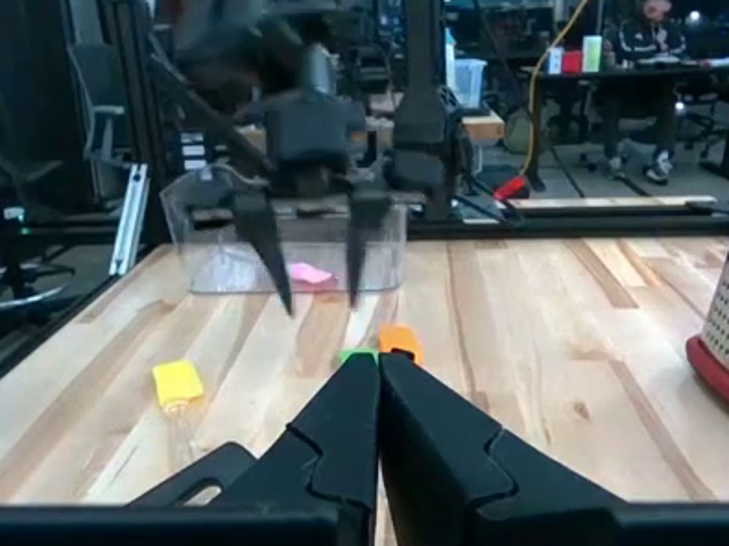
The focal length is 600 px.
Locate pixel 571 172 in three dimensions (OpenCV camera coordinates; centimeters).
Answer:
(158.3, -77.3, 472.9)

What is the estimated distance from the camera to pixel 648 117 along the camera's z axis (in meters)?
4.592

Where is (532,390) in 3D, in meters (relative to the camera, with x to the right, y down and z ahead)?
(0.121, 0.085, 0.440)

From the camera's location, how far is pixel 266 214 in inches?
16.10

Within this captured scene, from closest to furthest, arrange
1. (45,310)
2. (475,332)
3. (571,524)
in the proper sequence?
1. (571,524)
2. (475,332)
3. (45,310)

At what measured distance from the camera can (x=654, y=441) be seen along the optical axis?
382 millimetres

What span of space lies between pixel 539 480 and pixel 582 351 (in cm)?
45.9

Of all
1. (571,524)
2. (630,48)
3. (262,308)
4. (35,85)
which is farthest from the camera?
(630,48)

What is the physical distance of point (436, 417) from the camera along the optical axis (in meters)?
0.078

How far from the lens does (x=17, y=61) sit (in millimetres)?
3020

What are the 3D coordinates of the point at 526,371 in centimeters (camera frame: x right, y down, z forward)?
(12.3, 7.6, 46.5)

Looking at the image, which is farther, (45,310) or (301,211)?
(45,310)

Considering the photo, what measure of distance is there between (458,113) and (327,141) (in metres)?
0.371

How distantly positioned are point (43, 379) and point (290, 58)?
321 mm

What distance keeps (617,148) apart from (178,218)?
470.7 cm

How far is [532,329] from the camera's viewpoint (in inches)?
20.86

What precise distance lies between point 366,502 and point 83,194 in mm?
3864

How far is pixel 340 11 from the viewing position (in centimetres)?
41.9

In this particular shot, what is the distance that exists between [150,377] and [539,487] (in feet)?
1.501

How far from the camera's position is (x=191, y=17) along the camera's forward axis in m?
0.386

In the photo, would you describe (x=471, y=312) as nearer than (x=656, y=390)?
No

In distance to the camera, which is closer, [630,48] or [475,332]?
[475,332]

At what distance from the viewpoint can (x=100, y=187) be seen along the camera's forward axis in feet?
11.489
